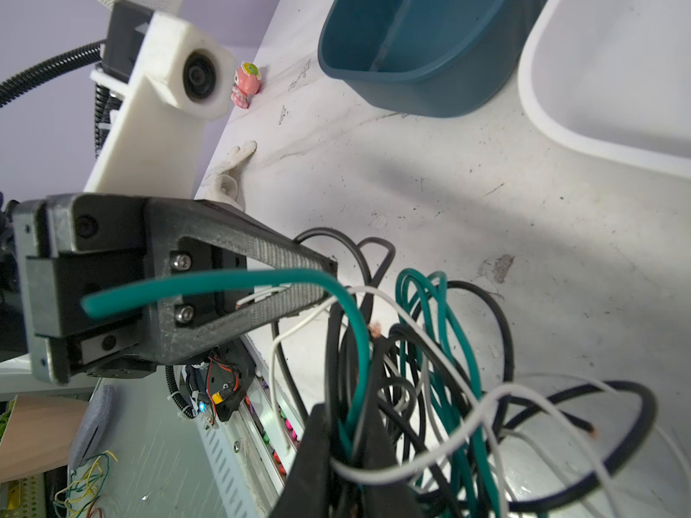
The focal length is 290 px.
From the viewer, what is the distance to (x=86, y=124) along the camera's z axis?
1.437ft

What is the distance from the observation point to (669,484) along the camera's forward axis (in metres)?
0.127

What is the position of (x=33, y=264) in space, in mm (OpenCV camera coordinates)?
(-107, 2, 98)

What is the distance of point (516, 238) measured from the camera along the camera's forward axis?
18.2 cm

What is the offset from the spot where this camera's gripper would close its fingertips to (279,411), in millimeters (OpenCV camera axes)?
(-61, 88, 185)

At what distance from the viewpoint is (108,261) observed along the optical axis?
0.366 ft

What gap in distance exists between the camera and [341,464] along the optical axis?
73mm

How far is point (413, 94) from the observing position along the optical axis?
7.82 inches

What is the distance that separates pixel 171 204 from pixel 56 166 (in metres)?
0.507

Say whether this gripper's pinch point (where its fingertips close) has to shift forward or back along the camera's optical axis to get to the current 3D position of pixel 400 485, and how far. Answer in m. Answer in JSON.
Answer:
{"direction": "back", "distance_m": 0.033}

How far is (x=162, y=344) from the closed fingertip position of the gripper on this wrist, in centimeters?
8.0

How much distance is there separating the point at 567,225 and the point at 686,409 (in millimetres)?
89

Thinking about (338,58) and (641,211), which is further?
(338,58)

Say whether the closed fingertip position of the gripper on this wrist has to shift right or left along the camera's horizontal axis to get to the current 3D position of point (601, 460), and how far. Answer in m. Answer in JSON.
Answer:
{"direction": "right", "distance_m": 0.120}

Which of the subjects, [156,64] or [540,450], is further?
[540,450]

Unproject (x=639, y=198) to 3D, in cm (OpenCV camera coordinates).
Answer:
(15.0, -2.9, 14.9)

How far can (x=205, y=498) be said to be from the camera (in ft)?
1.036

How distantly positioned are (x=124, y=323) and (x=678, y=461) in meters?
0.240

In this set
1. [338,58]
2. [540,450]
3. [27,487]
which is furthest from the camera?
[27,487]

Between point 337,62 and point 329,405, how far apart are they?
0.267 m

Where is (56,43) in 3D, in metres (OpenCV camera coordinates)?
(-0.396, -0.276, 0.384)

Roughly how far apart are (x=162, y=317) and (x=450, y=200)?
19.0 cm

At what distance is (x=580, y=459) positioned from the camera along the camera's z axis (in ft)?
0.474

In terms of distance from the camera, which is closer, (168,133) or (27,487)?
(168,133)

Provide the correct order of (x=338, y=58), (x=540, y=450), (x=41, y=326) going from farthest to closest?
(x=338, y=58) → (x=540, y=450) → (x=41, y=326)

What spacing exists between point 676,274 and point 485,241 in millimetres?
85

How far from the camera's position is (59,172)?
0.443 metres
